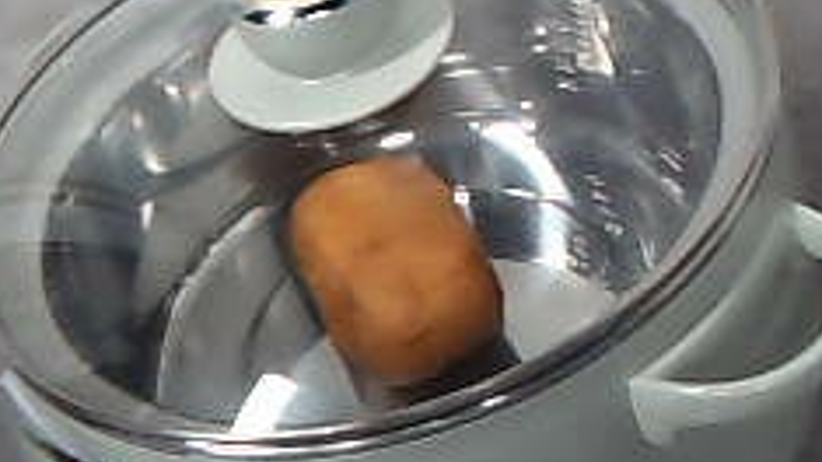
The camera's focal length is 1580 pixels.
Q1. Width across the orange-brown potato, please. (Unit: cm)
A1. 5.3 cm wide.

